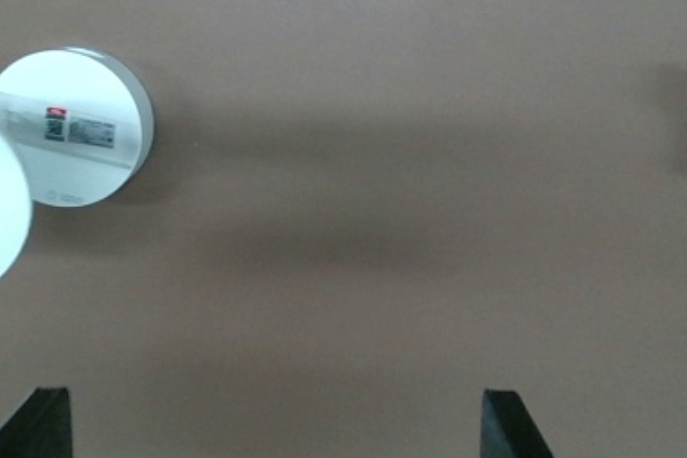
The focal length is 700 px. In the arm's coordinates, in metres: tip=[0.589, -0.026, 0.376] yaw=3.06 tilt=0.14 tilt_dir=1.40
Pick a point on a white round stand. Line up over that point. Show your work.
White round stand: at (71, 106)
Spot straight below the gripper: (314, 110)
Gap right in the picture ≈ -0.178 m
Gap up in the picture ≈ 0.010 m
Picture right, in the arm's axes = (cos(yaw), sin(yaw)) = (cos(3.06), sin(3.06)) = (-0.997, 0.082)
Picture up, in the arm's axes = (-sin(yaw), cos(yaw)) = (-0.082, -0.997)
Move = gap right × picture right + gap up × picture up = -0.178 × (-0.997, 0.082) + 0.010 × (-0.082, -0.997) = (0.177, -0.025) m
Goal = tip + move = (0.589, -0.026) + (0.177, -0.025) = (0.766, -0.051) m
Length of the move = √(0.177² + (-0.025)²) = 0.179 m
Lined up before moving (within 0.02 m)? 0.179 ≥ 0.02, so no
